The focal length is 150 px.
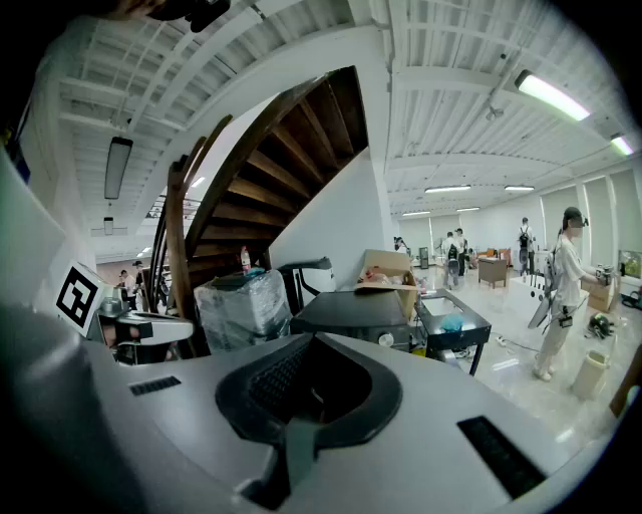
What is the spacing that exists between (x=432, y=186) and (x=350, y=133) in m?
3.306

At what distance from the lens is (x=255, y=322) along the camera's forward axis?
93.0 cm

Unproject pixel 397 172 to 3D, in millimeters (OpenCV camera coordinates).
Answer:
(1619, -1785, 2665)

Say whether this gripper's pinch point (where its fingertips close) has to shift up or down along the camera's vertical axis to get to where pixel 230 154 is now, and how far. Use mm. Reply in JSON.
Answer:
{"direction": "up", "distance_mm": 838}

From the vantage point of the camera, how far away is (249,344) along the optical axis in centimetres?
91.2

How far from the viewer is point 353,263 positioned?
202.8 centimetres

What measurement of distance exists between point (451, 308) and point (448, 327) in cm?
42.5

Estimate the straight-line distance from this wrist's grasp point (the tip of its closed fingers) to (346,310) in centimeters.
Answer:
77.5

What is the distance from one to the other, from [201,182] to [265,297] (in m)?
1.304

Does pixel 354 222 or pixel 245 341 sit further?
pixel 354 222

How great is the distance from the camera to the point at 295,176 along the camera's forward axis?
62.81 inches

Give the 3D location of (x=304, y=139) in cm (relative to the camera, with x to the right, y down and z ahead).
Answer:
(-13.1, -110.2, 117.9)

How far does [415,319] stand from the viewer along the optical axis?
146.9 cm

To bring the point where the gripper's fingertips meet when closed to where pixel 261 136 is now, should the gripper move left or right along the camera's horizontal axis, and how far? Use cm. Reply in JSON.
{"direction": "left", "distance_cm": 37.3}

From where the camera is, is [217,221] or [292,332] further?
[217,221]

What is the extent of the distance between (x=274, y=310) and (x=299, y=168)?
1401mm

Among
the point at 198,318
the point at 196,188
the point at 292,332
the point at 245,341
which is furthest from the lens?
the point at 196,188

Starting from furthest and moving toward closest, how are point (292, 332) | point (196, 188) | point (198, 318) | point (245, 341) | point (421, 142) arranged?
point (421, 142) → point (196, 188) → point (198, 318) → point (245, 341) → point (292, 332)

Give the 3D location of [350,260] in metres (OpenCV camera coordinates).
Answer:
(0.433, 0.018, 2.036)

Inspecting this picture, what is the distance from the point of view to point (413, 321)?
4.992 feet

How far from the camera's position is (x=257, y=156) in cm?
101.8

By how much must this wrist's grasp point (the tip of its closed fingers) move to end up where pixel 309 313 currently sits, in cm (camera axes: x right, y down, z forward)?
(-4.7, 26.3, 74.5)

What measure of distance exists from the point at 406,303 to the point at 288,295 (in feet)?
4.014

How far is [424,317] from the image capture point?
3.542ft

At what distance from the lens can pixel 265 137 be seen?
83.0 centimetres

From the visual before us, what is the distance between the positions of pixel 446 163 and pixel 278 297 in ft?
10.797

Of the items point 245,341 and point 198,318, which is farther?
point 198,318
